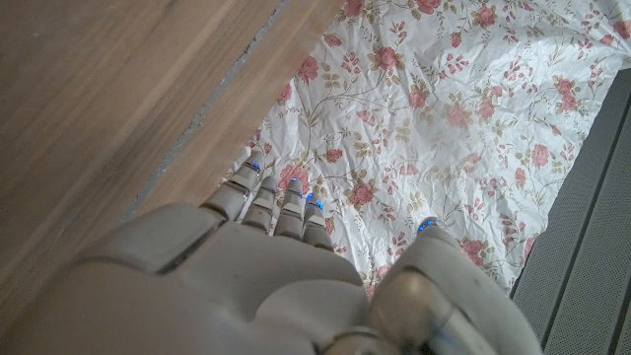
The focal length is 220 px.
Out of pixel x=573, y=106 and pixel x=209, y=46, closest to the camera is pixel x=209, y=46.
The depth of pixel x=479, y=171 exceeds that of pixel x=181, y=49 by 435 millimeters.
In this image, the depth of pixel x=452, y=88 is roughly 591 millimeters.
The z-distance from the camera to pixel x=372, y=135 is 574 millimeters.
Looking through the camera, pixel x=482, y=119 is about 612 millimeters away.
In the real scene, pixel x=479, y=171 and pixel x=209, y=46 are separated by 683 millimeters, point to point.
Pixel x=181, y=49 and pixel x=452, y=88 are 640 millimeters apart.
